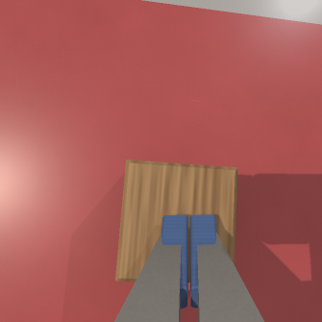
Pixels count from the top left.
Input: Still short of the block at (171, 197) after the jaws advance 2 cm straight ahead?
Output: no
